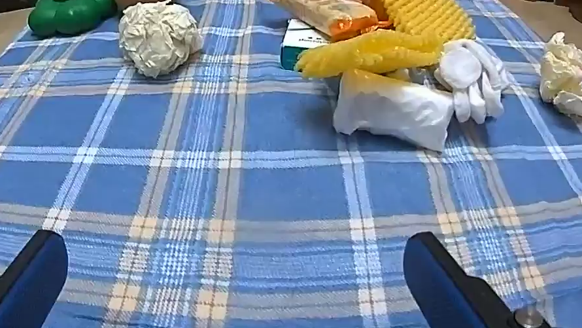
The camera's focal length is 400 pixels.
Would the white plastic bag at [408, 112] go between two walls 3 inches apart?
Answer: Yep
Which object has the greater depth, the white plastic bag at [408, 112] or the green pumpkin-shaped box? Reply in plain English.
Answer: The green pumpkin-shaped box, I'd say.
